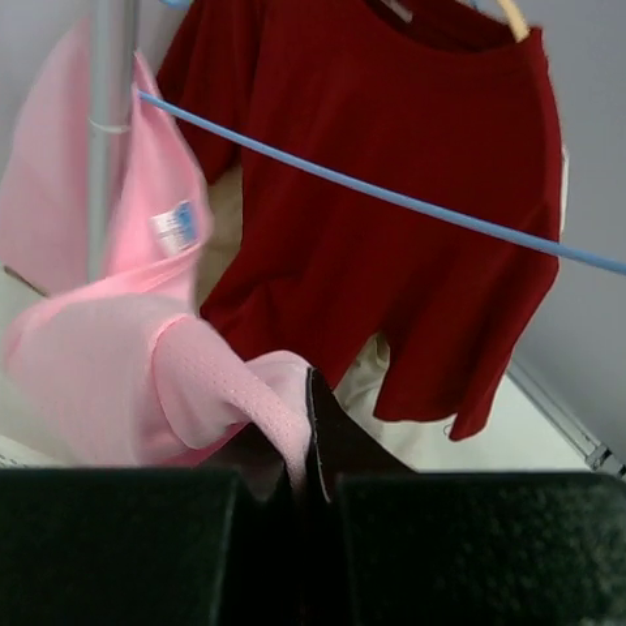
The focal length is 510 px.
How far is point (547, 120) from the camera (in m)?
0.33
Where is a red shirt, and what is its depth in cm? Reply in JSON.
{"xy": [432, 110], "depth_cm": 38.0}
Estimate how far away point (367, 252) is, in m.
0.46
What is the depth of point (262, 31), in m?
0.51
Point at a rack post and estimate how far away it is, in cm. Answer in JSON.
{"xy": [111, 39], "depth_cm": 22.2}
